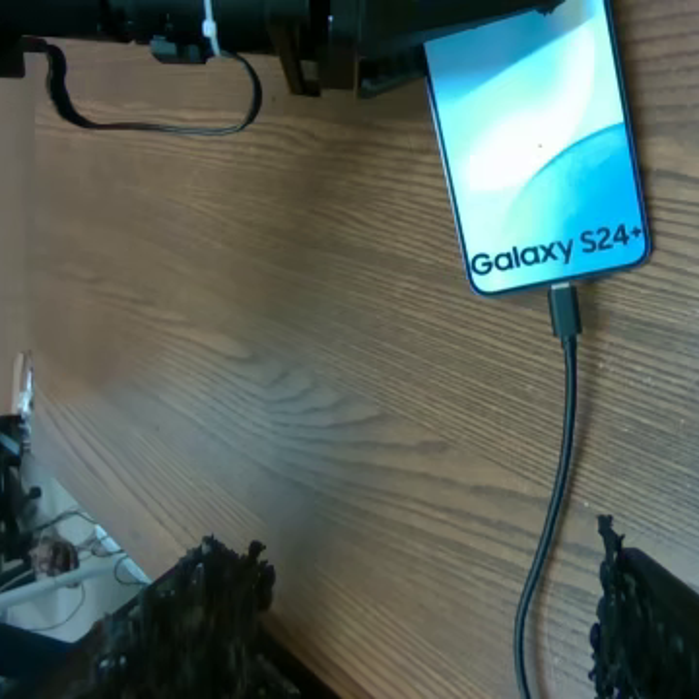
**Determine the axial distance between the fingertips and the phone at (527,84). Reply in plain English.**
The forward distance from the fingertips along the approach axis to the phone at (527,84) is 211 mm.

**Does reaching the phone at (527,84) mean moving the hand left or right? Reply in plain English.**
To reach the phone at (527,84), the hand has to go right.

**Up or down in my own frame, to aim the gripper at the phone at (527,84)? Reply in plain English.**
In gripper coordinates, the vertical direction toward the phone at (527,84) is up.

